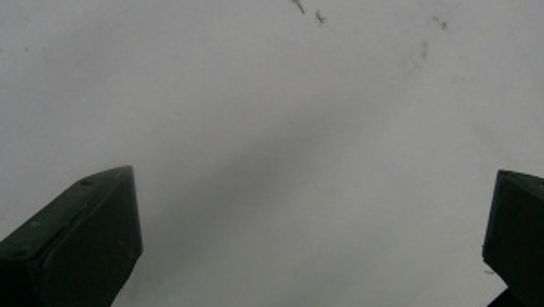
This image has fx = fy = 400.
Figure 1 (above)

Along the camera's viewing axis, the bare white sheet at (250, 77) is 6 inches out.
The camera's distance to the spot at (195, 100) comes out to 6 inches.
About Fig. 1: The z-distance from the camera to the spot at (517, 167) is 8 inches.
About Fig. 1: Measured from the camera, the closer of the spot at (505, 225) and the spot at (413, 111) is the spot at (505, 225).
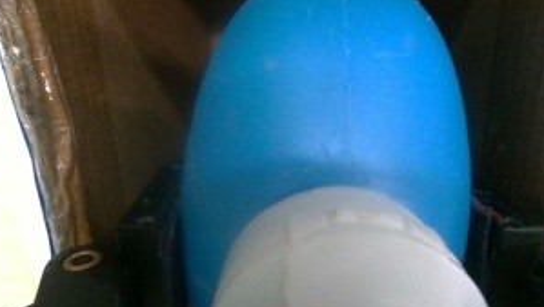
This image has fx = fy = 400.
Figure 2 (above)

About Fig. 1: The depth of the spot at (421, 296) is 8 inches.
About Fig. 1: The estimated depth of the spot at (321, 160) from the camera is 7 inches.
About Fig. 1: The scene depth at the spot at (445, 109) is 7 inches.
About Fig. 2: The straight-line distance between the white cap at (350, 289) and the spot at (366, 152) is 1 inch.
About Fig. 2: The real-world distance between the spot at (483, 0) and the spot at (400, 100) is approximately 2 inches.
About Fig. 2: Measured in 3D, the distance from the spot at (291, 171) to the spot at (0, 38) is 2 inches.
